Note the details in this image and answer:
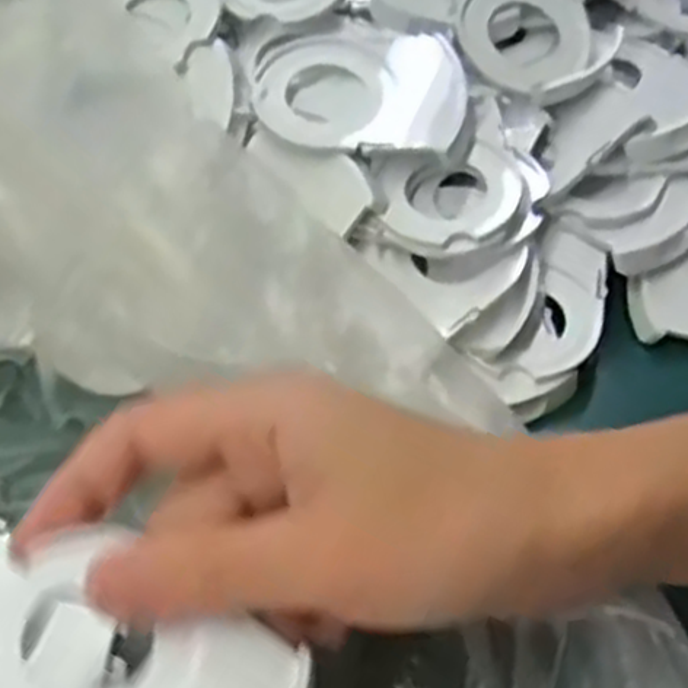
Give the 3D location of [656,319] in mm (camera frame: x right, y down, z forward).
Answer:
(115, -9, 392)

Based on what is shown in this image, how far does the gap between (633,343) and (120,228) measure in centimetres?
18.8

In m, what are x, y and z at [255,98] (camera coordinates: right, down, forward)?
(-0.032, -0.089, 0.397)

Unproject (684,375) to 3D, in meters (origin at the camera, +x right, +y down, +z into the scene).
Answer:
(0.126, 0.012, 0.394)

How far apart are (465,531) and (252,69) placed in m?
0.225

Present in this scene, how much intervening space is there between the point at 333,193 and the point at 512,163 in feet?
0.223

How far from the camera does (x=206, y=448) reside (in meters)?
0.281

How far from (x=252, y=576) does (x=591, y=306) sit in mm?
178

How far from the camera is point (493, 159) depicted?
39.5 cm

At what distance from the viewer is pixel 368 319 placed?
330mm

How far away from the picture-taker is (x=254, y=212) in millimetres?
336

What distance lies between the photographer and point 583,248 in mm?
400

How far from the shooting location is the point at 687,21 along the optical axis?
469mm

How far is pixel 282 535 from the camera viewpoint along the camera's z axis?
0.266m

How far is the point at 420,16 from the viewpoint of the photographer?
0.412m

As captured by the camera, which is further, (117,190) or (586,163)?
(586,163)

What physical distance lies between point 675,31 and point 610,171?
0.322 ft

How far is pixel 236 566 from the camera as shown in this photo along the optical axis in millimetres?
266

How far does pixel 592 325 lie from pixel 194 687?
0.638ft
